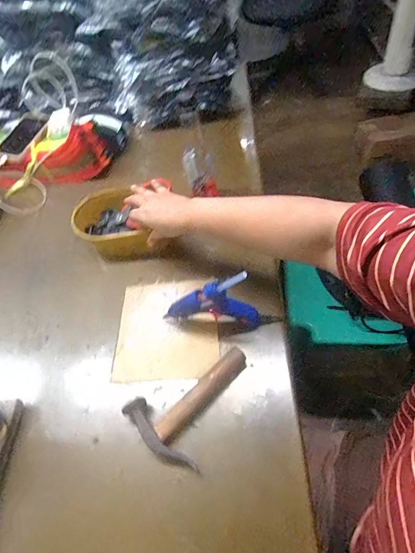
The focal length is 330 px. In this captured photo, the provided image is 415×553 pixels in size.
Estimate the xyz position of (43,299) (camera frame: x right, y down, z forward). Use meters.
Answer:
(-0.291, 0.042, 0.601)

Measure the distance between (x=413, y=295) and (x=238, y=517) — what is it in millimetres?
305

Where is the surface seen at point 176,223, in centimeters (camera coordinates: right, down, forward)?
(-4.6, -7.8, 50.0)

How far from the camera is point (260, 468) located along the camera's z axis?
0.385 metres

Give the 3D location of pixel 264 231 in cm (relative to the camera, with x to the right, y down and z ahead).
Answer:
(7.2, -5.5, 41.7)

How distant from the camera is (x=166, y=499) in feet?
1.235

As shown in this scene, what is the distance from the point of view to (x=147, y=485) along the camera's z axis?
0.388m

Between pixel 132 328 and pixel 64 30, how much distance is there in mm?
652

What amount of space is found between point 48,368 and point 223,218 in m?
0.345

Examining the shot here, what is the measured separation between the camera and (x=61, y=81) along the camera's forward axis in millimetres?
821

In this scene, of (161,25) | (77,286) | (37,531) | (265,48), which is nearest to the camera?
(37,531)

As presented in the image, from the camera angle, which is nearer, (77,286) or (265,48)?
(77,286)

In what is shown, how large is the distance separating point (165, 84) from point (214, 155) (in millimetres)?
205

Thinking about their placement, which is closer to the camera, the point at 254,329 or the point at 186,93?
the point at 254,329

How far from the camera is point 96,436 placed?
16.88 inches

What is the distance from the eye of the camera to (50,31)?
0.742 meters

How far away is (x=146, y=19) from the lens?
0.675 metres

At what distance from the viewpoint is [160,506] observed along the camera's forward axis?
37.3 cm

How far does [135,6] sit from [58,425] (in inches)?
29.13

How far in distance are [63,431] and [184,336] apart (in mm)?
207

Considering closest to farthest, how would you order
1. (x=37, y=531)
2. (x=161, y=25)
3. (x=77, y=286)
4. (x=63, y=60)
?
(x=37, y=531)
(x=77, y=286)
(x=161, y=25)
(x=63, y=60)

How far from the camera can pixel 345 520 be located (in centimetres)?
44.1

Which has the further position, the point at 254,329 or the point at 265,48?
the point at 265,48
